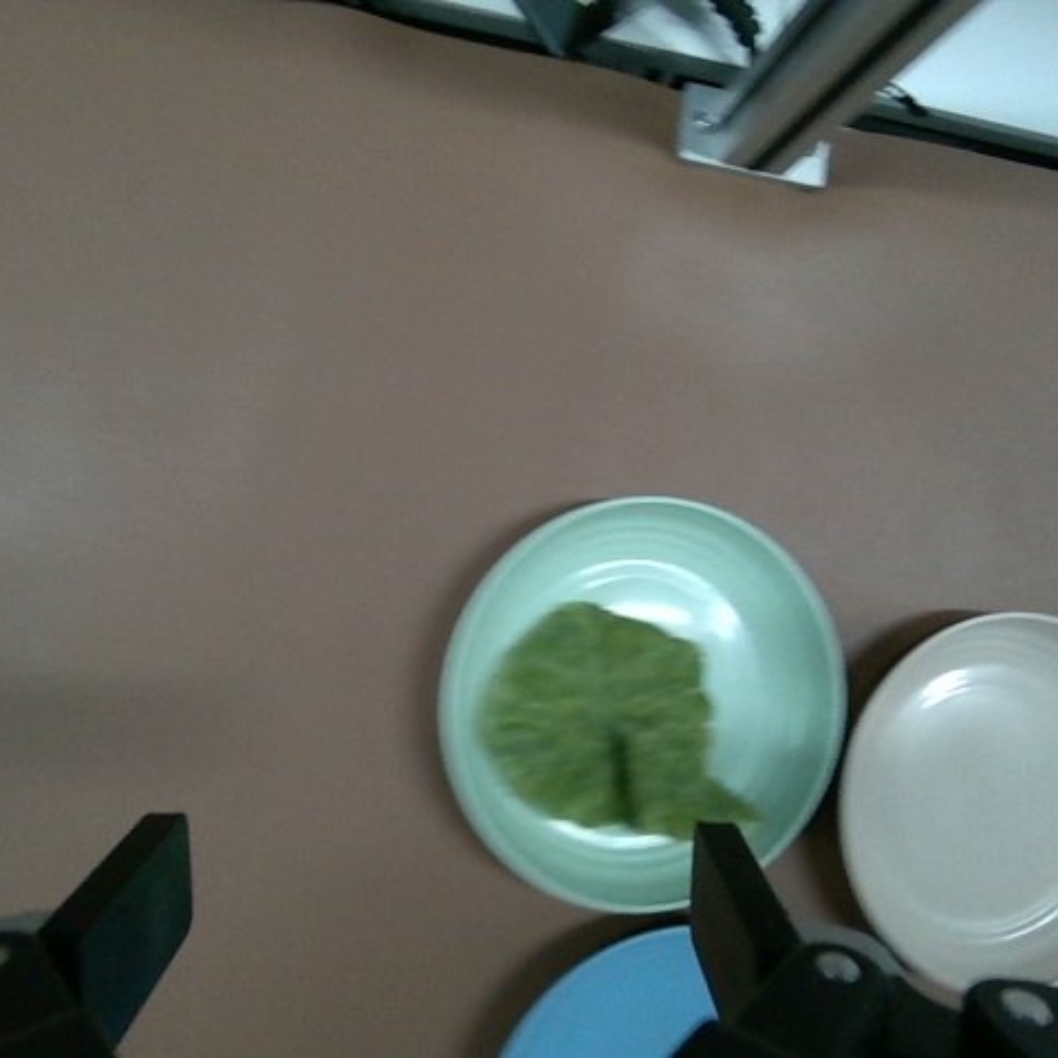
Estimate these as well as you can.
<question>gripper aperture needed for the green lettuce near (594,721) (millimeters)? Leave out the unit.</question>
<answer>110</answer>
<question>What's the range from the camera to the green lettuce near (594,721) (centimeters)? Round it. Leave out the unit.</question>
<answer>42</answer>
